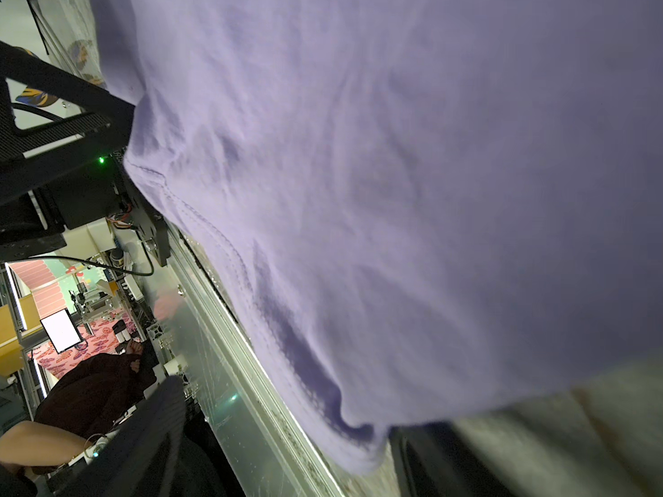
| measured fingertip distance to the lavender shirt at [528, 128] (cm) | 8.8 |
